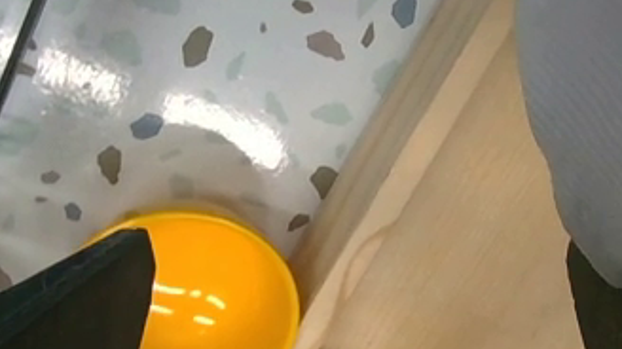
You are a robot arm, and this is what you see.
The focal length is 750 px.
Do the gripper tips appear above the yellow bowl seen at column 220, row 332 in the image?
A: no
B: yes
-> B
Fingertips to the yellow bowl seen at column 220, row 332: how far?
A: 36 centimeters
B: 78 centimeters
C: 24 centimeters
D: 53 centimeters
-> C
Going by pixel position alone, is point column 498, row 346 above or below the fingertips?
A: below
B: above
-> A
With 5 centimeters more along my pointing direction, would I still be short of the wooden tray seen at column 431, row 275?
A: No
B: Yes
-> B
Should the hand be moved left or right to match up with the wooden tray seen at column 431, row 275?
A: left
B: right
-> B
